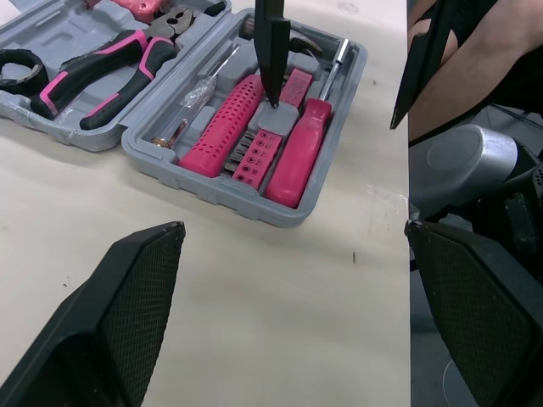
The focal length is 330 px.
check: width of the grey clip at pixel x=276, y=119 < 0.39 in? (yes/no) No
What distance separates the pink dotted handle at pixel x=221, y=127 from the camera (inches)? 7.9
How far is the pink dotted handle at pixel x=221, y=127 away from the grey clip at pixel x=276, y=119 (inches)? 1.4
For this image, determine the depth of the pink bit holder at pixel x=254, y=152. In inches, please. 7.7
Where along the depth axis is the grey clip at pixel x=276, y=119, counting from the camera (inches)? 8.3
